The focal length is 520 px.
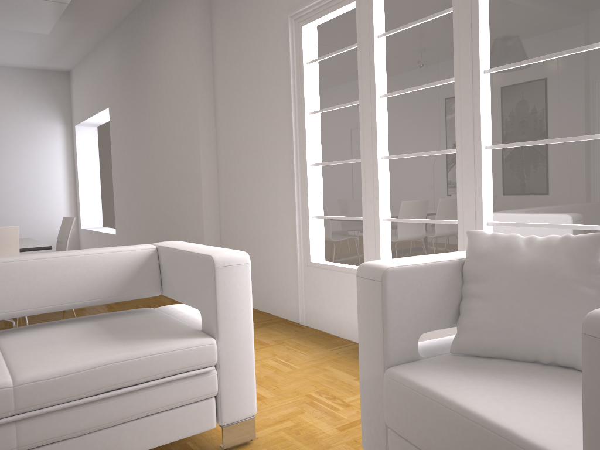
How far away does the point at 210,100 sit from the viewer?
5324 mm

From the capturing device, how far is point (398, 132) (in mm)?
3332

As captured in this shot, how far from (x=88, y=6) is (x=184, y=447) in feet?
19.7

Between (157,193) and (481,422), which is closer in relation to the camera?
(481,422)

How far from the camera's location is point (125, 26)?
22.9 ft

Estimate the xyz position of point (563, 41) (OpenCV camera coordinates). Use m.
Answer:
(1.24, -0.81, 2.44)

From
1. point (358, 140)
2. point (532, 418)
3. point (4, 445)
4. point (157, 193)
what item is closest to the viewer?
point (532, 418)

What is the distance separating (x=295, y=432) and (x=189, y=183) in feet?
11.9

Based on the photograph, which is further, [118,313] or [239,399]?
[118,313]

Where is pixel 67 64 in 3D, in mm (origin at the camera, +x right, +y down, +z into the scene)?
(-4180, -2688, 9347)

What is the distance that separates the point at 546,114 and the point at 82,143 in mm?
9082

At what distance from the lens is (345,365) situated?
3.24 metres

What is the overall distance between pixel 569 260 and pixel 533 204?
37.0 inches

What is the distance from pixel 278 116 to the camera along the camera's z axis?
4388 mm

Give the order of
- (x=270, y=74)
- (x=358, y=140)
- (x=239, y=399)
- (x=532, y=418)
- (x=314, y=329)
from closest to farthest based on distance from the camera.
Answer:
(x=532, y=418), (x=239, y=399), (x=358, y=140), (x=314, y=329), (x=270, y=74)

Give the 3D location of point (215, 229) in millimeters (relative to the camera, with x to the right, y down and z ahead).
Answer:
(-878, 165, 5387)

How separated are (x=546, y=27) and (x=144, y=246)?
2.26m

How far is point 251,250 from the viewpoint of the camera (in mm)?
4900

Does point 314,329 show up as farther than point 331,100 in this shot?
Yes

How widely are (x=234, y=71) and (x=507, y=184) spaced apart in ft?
10.0

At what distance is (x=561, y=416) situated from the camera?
4.40 ft

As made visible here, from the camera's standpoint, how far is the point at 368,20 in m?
3.43

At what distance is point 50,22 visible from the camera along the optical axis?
6.54 meters
